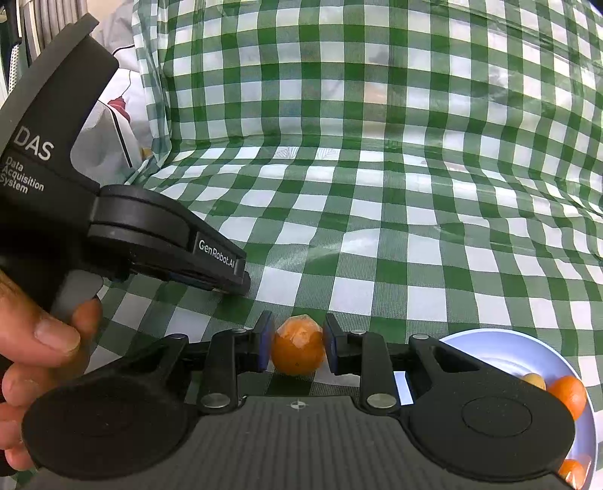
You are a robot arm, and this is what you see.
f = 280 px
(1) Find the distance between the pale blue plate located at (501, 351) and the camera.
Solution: 15.1 cm
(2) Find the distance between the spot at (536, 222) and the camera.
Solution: 24.8 cm
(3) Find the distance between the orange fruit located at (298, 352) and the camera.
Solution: 12.8 cm
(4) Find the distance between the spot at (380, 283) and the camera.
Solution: 22.2 cm
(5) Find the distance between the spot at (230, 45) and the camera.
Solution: 33.0 cm
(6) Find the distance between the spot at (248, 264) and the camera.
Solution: 24.6 cm
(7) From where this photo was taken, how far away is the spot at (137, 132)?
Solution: 36.3 cm
